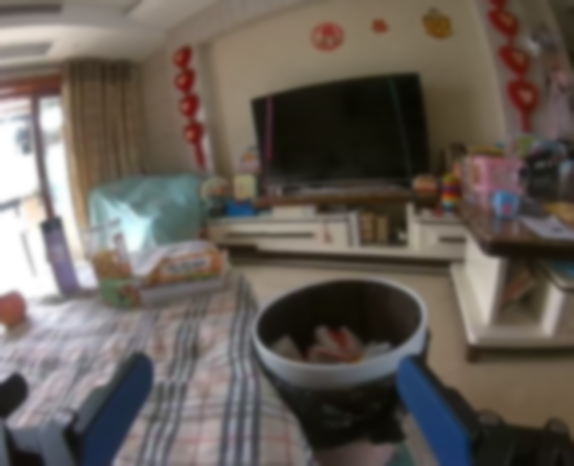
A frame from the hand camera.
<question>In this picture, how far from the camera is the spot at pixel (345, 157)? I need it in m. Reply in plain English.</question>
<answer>Estimated at 1.754 meters.</answer>
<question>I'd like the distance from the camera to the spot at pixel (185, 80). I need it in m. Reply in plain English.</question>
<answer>Roughly 2.162 meters.</answer>
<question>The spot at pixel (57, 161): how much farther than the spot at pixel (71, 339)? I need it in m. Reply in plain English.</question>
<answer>Just about 1.667 meters.</answer>
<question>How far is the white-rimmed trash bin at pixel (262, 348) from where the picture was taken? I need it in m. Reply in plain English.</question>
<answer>0.258 meters.</answer>
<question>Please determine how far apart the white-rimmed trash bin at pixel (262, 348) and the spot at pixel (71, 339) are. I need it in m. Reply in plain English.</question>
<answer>Just about 0.329 meters.</answer>
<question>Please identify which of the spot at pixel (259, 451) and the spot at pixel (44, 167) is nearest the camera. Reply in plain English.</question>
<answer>The spot at pixel (259, 451) is the nearer one.</answer>
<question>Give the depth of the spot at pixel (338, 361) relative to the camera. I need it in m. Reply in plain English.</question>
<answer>0.276 meters.</answer>
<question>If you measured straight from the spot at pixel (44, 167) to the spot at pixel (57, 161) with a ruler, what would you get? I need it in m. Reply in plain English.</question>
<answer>Around 0.219 meters, point to point.</answer>
